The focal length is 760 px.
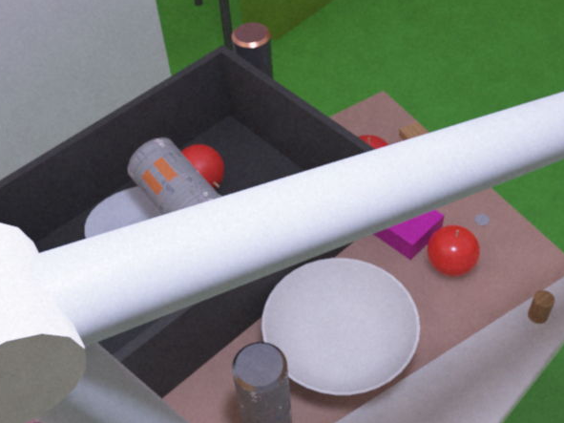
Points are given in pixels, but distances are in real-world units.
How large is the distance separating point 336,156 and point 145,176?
24.5cm

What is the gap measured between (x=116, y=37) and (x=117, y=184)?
1.046ft

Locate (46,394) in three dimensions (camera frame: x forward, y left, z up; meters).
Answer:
(0.278, 0.086, -0.067)

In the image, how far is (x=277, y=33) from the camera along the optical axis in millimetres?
2364

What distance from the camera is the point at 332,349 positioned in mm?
873

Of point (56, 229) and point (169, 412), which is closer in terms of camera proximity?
point (169, 412)

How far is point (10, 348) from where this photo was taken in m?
0.250

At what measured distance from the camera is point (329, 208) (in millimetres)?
348

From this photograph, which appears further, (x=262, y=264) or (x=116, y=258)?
(x=262, y=264)

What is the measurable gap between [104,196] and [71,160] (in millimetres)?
94

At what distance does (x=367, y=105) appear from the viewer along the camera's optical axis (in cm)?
113.1

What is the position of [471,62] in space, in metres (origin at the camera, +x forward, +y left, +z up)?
(2.278, -0.566, 0.444)

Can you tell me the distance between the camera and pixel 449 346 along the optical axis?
0.874 m

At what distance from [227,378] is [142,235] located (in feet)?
1.918

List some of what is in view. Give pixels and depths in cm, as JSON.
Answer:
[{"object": "bowl", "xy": [342, 326], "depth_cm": 89.2}, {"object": "cylinder", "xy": [541, 306], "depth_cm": 86.1}, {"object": "can", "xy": [262, 391], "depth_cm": 70.7}]

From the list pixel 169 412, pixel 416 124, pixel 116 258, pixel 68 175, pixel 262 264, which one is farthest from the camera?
pixel 416 124

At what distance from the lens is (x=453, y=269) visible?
90.0 centimetres

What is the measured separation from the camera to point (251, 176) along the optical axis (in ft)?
3.441
